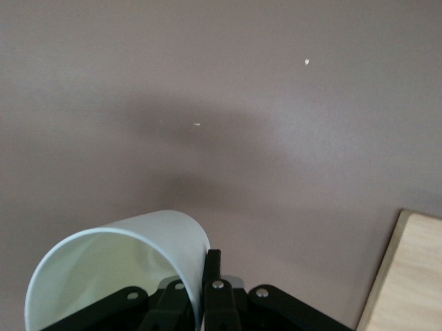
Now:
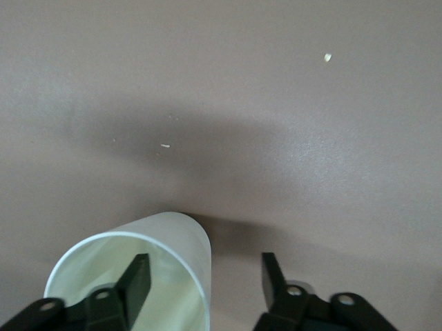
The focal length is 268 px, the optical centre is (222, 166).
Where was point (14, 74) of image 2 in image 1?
[89, 76]
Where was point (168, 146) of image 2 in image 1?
[198, 125]
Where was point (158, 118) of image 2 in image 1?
[191, 105]
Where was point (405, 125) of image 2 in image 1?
[359, 108]
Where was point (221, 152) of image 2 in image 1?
[234, 128]
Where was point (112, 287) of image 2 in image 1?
on the gripper
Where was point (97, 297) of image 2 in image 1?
on the gripper
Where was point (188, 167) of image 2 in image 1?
[212, 139]
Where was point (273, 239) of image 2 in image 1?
[270, 187]
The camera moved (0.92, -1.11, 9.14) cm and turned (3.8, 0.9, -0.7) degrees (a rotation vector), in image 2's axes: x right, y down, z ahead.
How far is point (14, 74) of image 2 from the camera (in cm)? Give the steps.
Same point in image 1: (89, 76)
Lens distortion: small
Without the rotation = (89, 76) rotated by (-3.8, -0.9, 0.7) degrees = (87, 93)
Disparity in x = 87 - 14 = 73 px
Pixels from centre = 87 - 222 = -135 px
Depth = (focal length * move right - pixels from centre * move ahead) / disparity = (268 * 0.92 - (-135) * 9.14) / 73 = (246.56 - (-1233.9)) / 73 = 1480.46 / 73 = 20.3 cm
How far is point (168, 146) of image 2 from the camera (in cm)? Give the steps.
Same point in image 1: (198, 125)
Lens distortion: small
Without the rotation = (198, 125) rotated by (-3.8, -0.9, 0.7) degrees = (194, 143)
Disparity in x = 194 - 168 = 26 px
Pixels from centre = 194 - 222 = -28 px
Depth = (focal length * move right - pixels from centre * move ahead) / disparity = (268 * 0.92 - (-28) * 9.14) / 26 = (246.56 - (-255.92)) / 26 = 502.48 / 26 = 19.3 cm
